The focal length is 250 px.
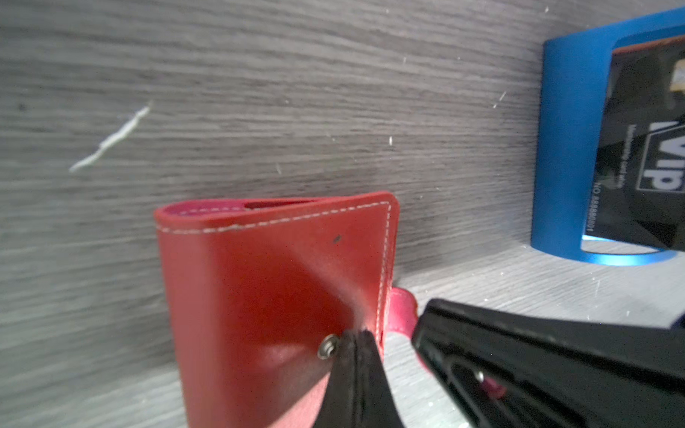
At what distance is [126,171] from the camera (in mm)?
69

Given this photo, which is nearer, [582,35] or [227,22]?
[227,22]

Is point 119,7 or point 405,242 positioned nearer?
point 119,7

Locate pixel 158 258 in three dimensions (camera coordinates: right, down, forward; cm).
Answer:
(-5.5, 1.2, 7.8)

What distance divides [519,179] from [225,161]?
0.14 m

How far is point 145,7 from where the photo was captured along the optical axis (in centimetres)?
6.1

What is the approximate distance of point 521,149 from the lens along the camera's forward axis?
12.3cm

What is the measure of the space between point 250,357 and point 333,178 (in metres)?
0.06

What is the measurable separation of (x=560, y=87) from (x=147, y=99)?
161 mm

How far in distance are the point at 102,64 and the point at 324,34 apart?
5.7 cm

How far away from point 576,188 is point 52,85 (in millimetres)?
192

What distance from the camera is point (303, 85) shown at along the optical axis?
79mm

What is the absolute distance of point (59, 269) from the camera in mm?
70

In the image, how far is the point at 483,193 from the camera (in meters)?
0.12

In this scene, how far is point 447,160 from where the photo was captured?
0.11m

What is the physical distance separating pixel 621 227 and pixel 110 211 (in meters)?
0.21

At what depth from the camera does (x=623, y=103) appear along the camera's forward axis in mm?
105

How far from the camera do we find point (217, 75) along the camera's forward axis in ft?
0.23

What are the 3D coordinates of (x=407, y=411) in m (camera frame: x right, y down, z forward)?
(0.038, 0.106, 0.147)

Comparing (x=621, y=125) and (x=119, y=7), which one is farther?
(x=621, y=125)

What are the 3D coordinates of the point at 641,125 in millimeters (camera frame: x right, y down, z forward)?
(131, -36, 104)
